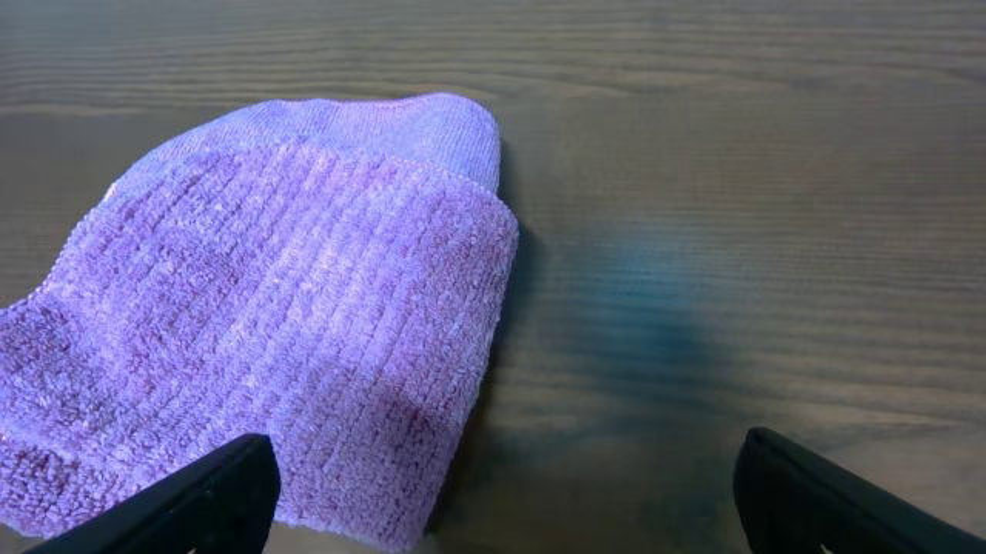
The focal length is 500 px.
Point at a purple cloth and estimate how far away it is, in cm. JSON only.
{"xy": [268, 297], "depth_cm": 16.2}
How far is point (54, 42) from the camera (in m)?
0.363
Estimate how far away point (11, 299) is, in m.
0.238
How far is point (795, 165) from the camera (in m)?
0.238
